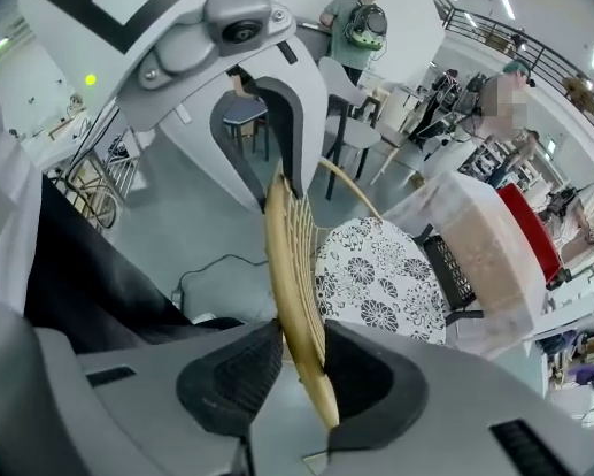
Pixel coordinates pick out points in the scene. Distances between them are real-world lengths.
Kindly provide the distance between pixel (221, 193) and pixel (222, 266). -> I get 0.485 metres.
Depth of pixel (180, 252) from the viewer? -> About 0.794 metres.
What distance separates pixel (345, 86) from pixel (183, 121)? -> ~1.262 metres
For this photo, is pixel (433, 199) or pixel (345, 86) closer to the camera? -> The nearer one is pixel (433, 199).
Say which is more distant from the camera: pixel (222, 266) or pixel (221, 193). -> That would be pixel (221, 193).
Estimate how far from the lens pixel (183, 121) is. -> Roughly 0.077 metres from the viewpoint.
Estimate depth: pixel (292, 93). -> Close to 0.086 metres.
